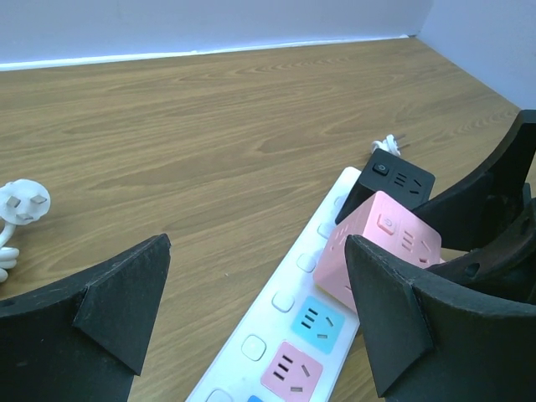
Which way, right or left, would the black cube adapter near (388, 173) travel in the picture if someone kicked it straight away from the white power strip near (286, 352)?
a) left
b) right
b)
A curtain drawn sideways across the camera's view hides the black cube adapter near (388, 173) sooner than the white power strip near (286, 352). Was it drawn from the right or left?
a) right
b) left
a)
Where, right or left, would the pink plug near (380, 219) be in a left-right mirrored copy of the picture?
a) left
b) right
a)
